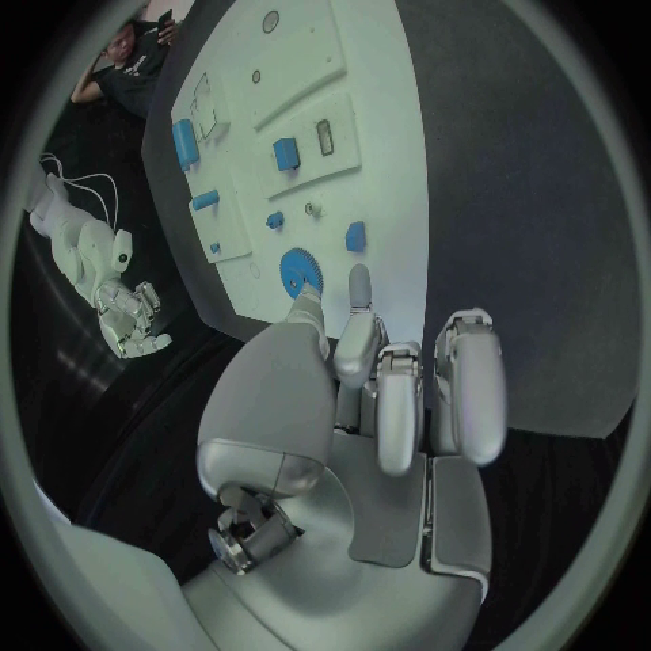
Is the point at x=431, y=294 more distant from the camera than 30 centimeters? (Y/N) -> N
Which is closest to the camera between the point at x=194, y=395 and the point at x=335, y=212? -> The point at x=194, y=395 and the point at x=335, y=212 differ in depth, and the closer of them is the point at x=335, y=212.
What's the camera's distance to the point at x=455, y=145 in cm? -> Relative to the camera, the point at x=455, y=145 sits at a depth of 9.0 centimeters.
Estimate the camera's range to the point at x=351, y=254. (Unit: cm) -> The point at x=351, y=254 appears at a camera distance of 18.1 centimeters.
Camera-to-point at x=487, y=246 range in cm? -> The camera sees the point at x=487, y=246 at a depth of 11.0 centimeters.
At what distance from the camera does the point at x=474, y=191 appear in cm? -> Along the camera's viewing axis, the point at x=474, y=191 is 9.9 centimeters out.
